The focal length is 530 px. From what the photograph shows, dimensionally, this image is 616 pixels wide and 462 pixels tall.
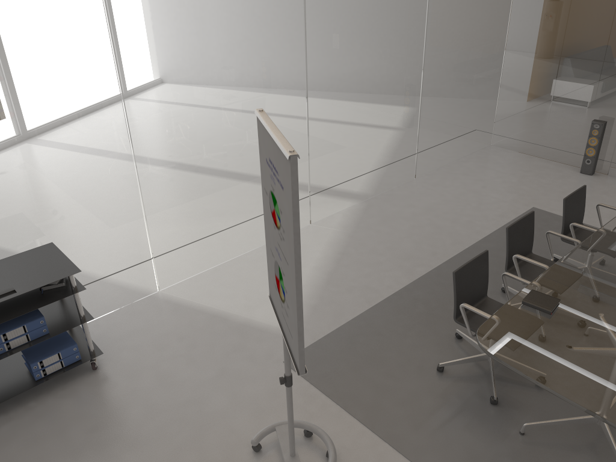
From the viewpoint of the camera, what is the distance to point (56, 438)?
3441 millimetres

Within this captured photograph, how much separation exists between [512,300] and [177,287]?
2946mm

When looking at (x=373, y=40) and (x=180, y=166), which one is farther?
(x=373, y=40)

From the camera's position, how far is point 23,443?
341 centimetres

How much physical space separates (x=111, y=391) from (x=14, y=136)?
189 centimetres

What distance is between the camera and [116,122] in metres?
4.08

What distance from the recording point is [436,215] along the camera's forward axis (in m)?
6.12

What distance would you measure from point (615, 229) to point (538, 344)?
1752 mm

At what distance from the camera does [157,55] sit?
162 inches

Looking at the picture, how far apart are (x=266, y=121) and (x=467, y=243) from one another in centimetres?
374

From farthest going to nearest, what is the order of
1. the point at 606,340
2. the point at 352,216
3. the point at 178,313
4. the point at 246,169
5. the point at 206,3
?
the point at 352,216, the point at 246,169, the point at 178,313, the point at 206,3, the point at 606,340

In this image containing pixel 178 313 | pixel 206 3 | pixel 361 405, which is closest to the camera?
pixel 361 405

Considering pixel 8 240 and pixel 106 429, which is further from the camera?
pixel 8 240

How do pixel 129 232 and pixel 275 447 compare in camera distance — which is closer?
pixel 275 447

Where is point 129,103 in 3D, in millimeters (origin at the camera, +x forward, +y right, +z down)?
(4104, -1377, -979)

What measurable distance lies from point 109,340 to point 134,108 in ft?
6.08

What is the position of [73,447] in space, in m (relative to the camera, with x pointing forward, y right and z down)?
(3.38, -1.49, 1.37)

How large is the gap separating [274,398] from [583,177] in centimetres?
539

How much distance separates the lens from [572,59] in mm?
6863

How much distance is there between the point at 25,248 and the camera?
3.94 metres

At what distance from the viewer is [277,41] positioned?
484 centimetres

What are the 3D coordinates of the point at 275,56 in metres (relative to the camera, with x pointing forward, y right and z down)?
(4.88, -0.30, -1.59)

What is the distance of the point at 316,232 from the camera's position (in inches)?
229
